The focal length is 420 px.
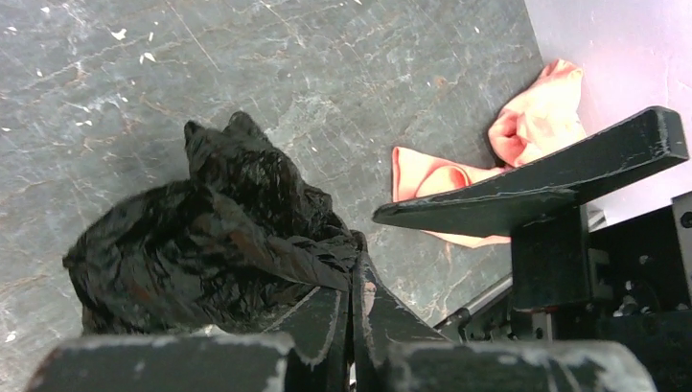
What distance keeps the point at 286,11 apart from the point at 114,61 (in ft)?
0.55

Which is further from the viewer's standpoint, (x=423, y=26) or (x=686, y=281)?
(x=423, y=26)

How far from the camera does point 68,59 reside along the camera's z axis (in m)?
0.30

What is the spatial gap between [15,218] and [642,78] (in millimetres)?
750

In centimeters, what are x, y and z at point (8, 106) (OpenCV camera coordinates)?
(-22.6, -5.9, 28.2)

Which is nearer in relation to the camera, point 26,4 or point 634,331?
point 634,331

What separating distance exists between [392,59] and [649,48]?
1.297ft

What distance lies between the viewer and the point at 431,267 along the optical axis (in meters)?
0.47

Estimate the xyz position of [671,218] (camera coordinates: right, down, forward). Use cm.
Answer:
(12.6, 0.9, 15.5)

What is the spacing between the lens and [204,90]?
1.167ft

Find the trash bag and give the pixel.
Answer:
[213, 247]

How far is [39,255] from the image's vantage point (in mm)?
278

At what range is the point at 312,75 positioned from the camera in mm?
418

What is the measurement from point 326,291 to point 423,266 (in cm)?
36.8

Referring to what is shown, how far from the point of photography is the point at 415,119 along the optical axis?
487mm

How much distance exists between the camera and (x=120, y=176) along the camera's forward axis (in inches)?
12.26

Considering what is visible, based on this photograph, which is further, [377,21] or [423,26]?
[423,26]

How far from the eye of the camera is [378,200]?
0.44 metres
